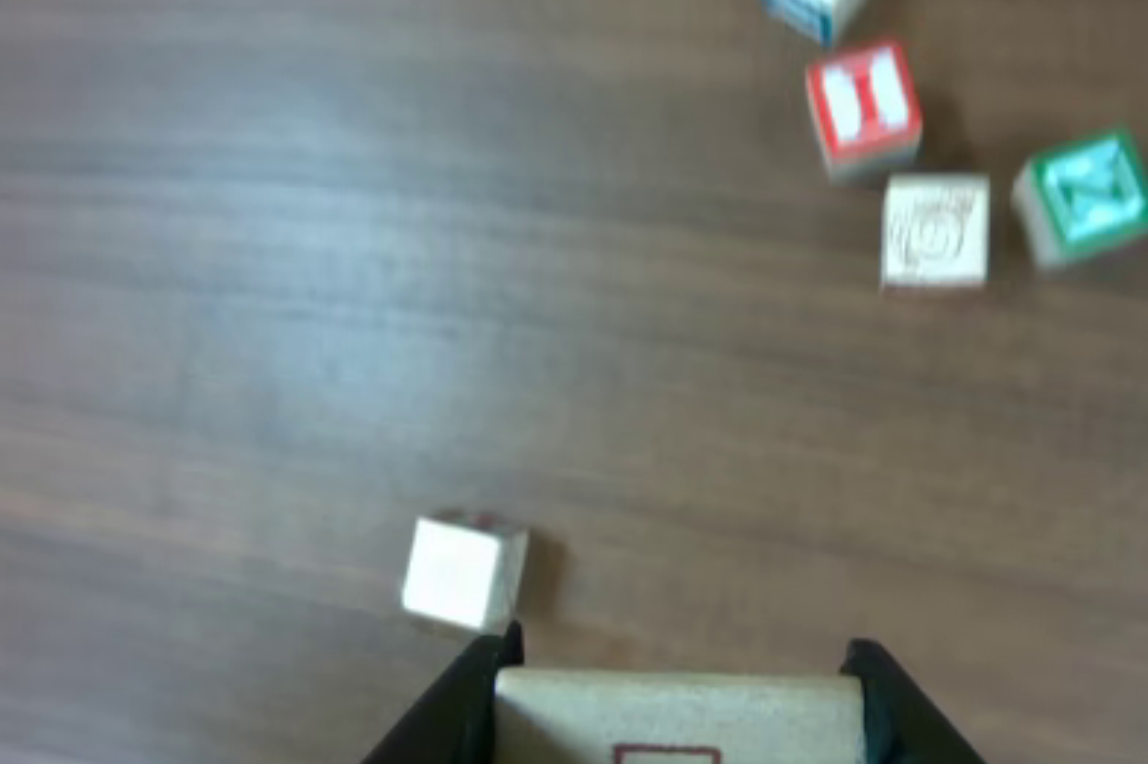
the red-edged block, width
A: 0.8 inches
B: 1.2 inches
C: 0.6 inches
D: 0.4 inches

B

